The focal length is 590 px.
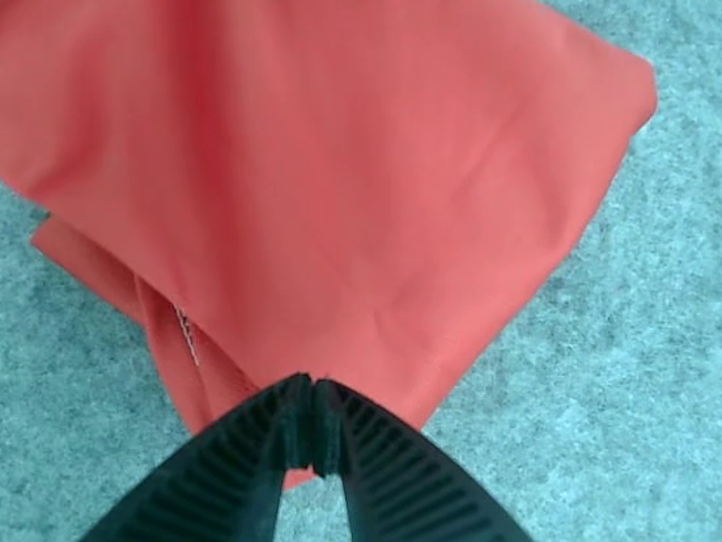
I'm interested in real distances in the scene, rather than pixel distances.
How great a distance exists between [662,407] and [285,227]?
0.14 meters

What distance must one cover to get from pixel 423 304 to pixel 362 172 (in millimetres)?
45

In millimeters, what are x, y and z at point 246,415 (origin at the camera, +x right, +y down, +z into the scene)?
(-21, 26, 108)

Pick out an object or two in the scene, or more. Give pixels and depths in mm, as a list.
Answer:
- red shirt (314, 190): 181 mm

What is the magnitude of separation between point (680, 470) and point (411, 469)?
0.14 m

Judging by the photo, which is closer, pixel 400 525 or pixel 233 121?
pixel 400 525

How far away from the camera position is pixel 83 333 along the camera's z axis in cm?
19.7

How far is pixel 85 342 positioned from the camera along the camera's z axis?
19.7 cm

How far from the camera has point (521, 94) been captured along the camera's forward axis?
7.23 inches

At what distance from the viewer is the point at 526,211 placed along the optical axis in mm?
182

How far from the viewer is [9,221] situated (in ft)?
0.65

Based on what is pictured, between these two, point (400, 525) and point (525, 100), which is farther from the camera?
point (525, 100)

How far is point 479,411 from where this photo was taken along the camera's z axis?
7.58 inches

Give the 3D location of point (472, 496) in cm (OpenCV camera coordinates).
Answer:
(1.7, 3.4, 8.9)

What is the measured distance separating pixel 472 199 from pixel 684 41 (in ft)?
0.30

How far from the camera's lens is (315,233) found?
0.18 metres

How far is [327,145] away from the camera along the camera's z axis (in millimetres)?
183
